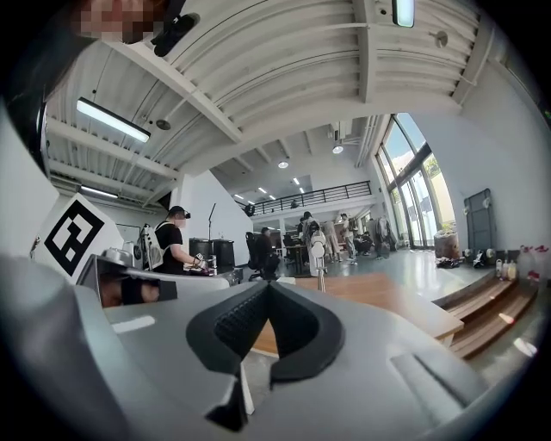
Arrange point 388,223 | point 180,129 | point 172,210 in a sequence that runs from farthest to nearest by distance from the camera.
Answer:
point 388,223
point 180,129
point 172,210

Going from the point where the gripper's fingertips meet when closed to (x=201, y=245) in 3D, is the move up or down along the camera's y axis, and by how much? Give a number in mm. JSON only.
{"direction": "down", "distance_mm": 619}

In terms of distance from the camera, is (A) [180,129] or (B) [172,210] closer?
(B) [172,210]

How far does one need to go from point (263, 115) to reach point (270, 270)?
3214mm

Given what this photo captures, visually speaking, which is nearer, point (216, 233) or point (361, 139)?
point (216, 233)

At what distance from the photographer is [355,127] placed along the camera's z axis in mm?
4509

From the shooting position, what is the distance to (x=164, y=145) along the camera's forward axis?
5.853 ft

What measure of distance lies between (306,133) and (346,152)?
274.2cm

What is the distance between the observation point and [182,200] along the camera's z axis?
2.260m

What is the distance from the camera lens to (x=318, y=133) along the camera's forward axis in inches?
221.70

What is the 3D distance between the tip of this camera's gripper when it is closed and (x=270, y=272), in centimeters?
335.0

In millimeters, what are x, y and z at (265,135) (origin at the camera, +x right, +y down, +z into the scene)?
(-112, -1196, 1737)

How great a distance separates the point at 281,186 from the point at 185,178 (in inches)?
230.95

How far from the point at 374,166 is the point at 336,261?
193.19 inches

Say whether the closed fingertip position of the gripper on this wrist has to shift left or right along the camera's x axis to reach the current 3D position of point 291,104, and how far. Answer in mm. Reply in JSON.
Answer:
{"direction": "right", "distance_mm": 262}

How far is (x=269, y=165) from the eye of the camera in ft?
26.506

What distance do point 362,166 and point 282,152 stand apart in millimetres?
4717

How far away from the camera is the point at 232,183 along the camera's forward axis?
8715 millimetres

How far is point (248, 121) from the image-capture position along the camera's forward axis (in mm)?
1699

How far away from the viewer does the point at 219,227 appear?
3943mm

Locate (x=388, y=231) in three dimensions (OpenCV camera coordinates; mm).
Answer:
(5134, 662, 4619)

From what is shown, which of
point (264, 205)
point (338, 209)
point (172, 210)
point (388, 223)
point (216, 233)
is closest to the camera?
point (172, 210)

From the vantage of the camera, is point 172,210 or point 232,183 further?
point 232,183

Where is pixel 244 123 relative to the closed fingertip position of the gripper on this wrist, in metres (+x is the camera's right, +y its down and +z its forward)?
(-0.431, -1.498, 1.636)

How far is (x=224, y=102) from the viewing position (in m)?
1.334

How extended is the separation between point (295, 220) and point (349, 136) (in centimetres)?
517.3

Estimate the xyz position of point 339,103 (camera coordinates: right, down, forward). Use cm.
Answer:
(89.8, -152.1, 130.5)
